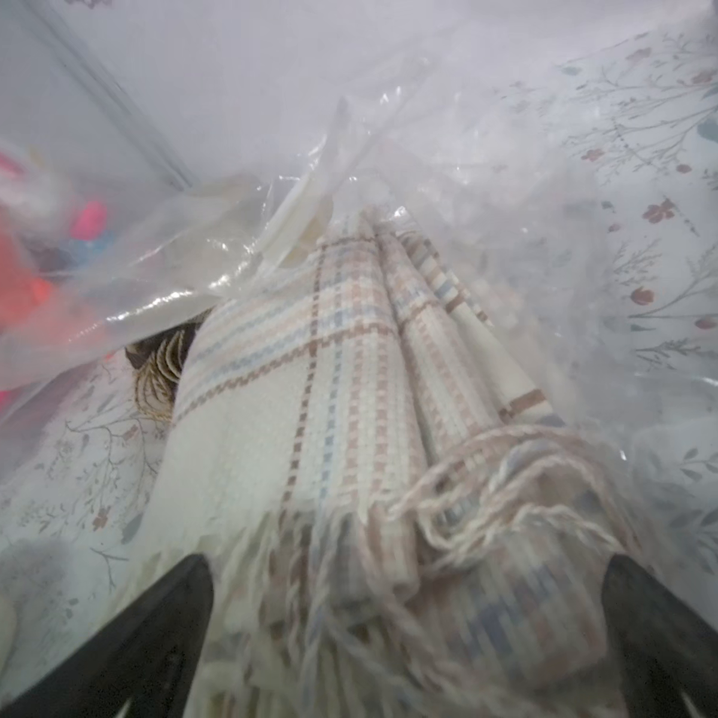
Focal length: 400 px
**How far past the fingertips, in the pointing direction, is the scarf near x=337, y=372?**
9.1 cm or so.

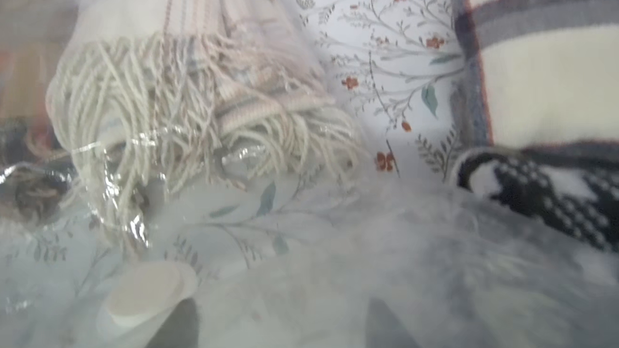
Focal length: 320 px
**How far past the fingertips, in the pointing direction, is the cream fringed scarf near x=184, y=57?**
19.0 cm or so.

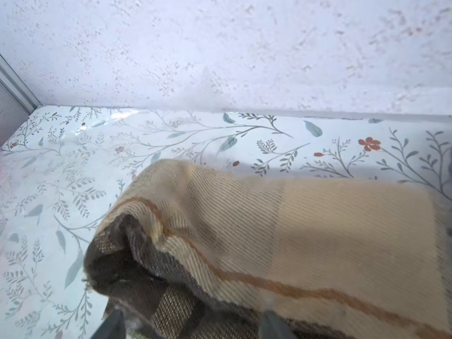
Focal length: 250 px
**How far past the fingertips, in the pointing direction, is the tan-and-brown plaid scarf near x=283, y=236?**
8.5 cm or so.

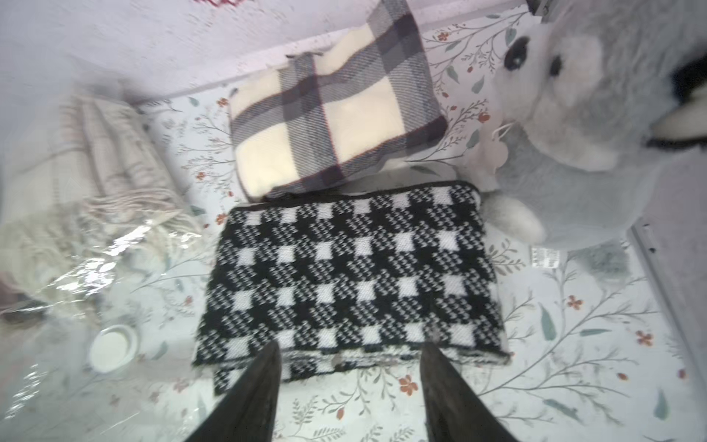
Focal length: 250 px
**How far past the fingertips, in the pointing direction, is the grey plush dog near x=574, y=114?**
9.2 cm or so.

